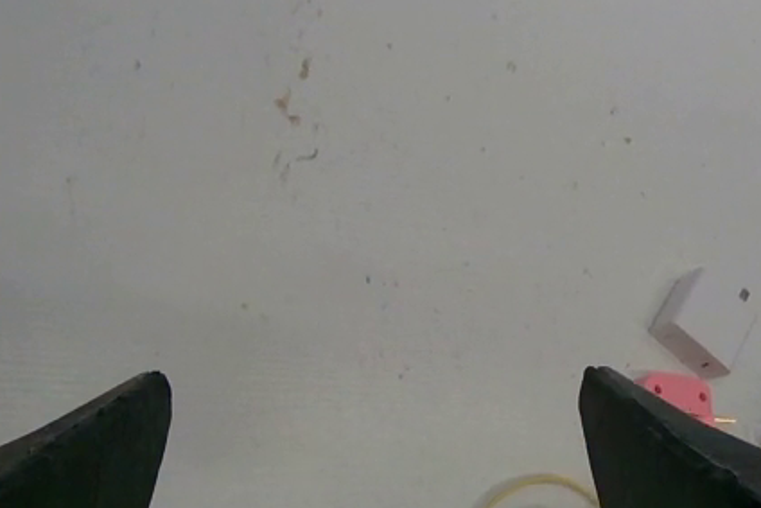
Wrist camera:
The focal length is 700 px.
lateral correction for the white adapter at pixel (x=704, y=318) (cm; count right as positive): 20.7
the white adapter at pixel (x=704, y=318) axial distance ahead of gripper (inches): 8.1
